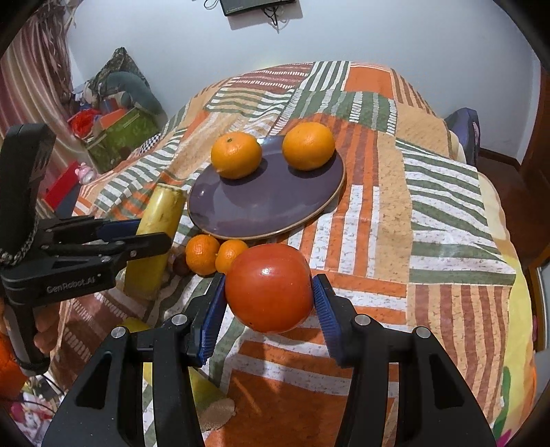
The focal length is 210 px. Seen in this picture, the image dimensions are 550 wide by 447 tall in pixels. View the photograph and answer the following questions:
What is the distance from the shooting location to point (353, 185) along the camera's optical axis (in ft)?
0.689

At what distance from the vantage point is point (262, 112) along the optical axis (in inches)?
15.58

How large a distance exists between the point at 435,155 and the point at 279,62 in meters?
1.081

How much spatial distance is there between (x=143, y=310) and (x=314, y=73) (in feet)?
1.914

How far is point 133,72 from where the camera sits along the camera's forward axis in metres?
0.966

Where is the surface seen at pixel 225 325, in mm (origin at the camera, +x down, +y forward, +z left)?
(75, 149, 33)

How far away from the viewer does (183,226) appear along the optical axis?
0.781ft

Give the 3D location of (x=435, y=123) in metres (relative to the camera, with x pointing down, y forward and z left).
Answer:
(-0.204, 0.281, -0.325)

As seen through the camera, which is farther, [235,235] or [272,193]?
[272,193]

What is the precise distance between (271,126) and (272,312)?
33.3 cm

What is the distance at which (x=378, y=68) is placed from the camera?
399 millimetres

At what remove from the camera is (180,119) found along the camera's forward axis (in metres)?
0.492

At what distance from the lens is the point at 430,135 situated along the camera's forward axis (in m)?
0.277

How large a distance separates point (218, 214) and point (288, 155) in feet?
0.340

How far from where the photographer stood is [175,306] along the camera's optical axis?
16.8cm

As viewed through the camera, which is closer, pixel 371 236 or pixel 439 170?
pixel 371 236

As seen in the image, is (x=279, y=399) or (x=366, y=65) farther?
(x=366, y=65)

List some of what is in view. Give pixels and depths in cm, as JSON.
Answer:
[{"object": "red tomato", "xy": [269, 287], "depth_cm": 8.9}, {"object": "patterned cloth", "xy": [430, 206], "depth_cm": 16.4}]
